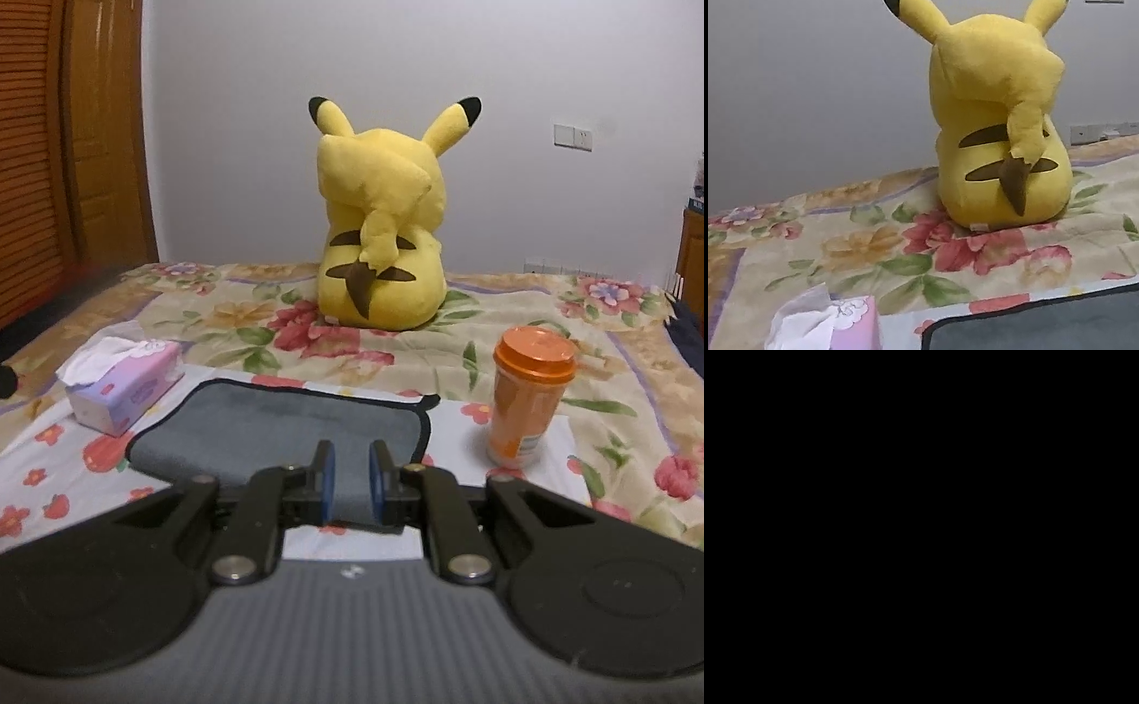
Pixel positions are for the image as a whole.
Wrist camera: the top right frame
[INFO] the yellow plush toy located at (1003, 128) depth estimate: 700 mm
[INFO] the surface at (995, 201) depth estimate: 701 mm
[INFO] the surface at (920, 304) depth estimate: 580 mm
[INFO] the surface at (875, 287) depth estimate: 639 mm
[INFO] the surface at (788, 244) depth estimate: 809 mm
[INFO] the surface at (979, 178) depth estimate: 708 mm
